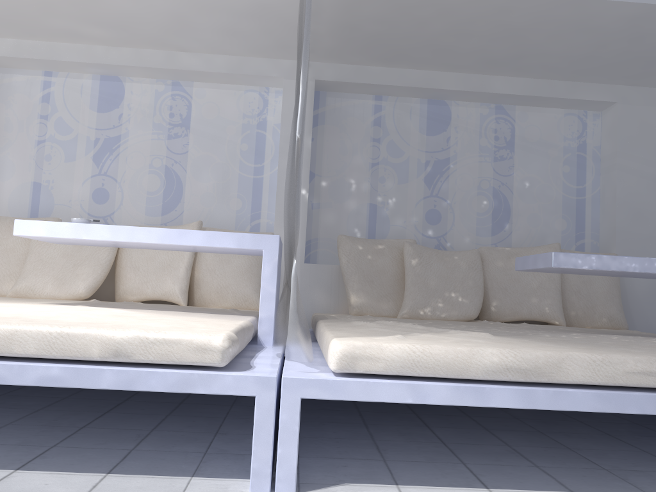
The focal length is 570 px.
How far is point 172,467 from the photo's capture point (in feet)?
5.35

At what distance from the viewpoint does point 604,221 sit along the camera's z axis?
3.82 m

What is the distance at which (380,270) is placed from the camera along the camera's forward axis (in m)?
3.47

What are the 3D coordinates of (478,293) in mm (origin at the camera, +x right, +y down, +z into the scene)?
(890, 282, 3352)

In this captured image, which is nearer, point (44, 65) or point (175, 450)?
point (175, 450)

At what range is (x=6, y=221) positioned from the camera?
3437 mm

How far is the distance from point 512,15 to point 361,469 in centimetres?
237

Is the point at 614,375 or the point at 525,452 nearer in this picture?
the point at 614,375

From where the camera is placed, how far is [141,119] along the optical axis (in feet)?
12.4

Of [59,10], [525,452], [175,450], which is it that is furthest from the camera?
[59,10]

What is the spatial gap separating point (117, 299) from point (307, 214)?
1296mm

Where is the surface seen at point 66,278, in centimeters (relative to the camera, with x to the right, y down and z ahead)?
(-147, 19, 320)

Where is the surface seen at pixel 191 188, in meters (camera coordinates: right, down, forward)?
(-0.90, -0.38, 3.75)

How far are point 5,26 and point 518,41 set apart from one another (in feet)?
9.89

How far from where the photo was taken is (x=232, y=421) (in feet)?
7.36

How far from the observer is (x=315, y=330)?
258cm

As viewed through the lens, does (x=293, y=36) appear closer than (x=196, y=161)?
Yes

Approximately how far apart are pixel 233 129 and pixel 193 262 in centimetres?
100

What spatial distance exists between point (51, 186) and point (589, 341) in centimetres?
328

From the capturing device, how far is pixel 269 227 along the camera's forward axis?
12.3 ft

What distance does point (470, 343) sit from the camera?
1634 mm

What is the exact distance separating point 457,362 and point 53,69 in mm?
3405

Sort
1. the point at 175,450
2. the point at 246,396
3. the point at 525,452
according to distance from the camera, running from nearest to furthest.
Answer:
the point at 175,450 → the point at 525,452 → the point at 246,396
